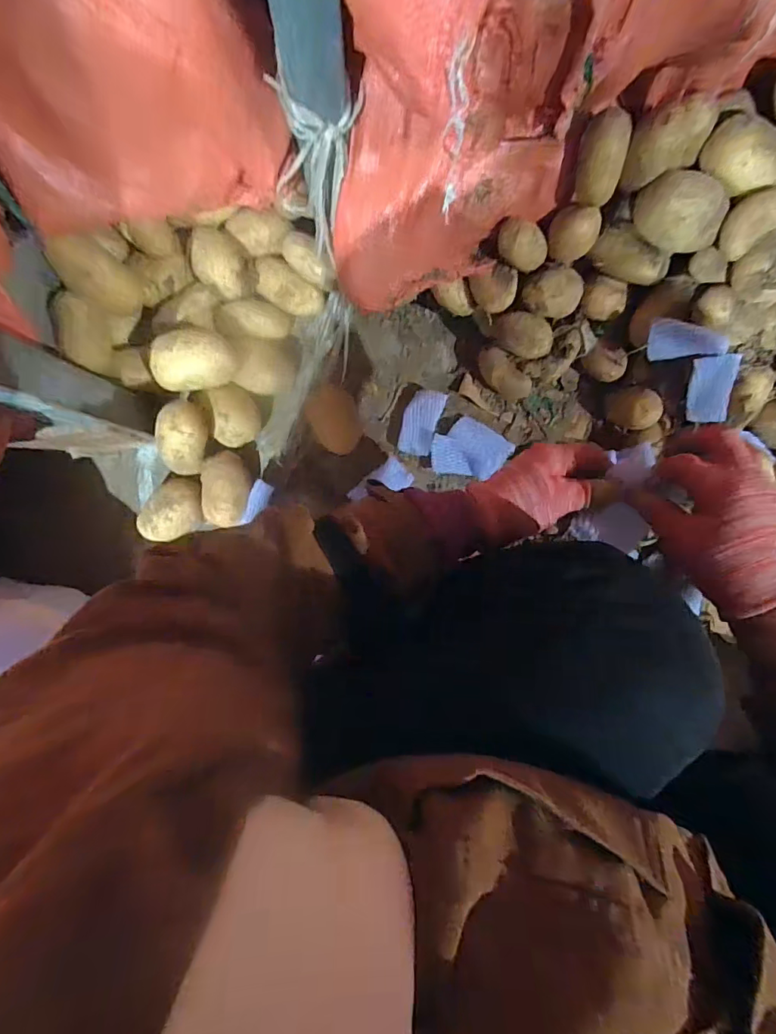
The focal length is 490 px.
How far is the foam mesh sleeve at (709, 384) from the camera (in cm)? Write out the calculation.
Edge pixels: (718, 355), (704, 424)
Actual size ≈ 9.5 cm
Size in the image = √((718 - 704)² + (424 - 355)²) = 70 px
Depth = focal length × actual size / size in the image = 490 × 9.5 / 70 = 66.5 cm
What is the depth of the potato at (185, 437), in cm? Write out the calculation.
Edge pixels: (181, 398), (181, 476)
Actual size ≈ 9.8 cm
Size in the image = 476 - 398 = 78 px
Depth = focal length × actual size / size in the image = 490 × 9.8 / 78 = 61.6 cm
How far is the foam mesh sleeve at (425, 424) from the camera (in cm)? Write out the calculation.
Edge pixels: (431, 390), (408, 456)
Actual size ≈ 10.0 cm
Size in the image = √((431 - 408)² + (456 - 390)²) = 70 px
Depth = focal length × actual size / size in the image = 490 × 10.0 / 70 = 70.0 cm
